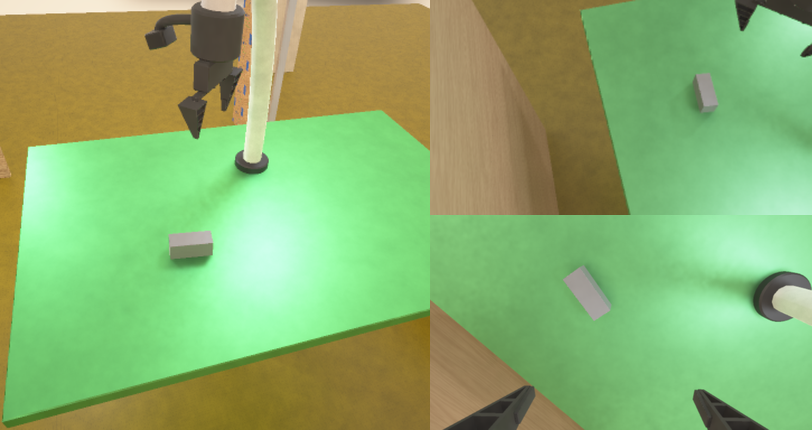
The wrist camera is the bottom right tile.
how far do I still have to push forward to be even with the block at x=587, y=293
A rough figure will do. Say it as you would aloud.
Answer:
twenty-four centimetres
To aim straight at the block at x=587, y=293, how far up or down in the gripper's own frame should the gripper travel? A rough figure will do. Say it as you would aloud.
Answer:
one centimetre up
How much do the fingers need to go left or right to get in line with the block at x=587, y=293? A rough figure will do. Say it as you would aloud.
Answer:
five centimetres to the left
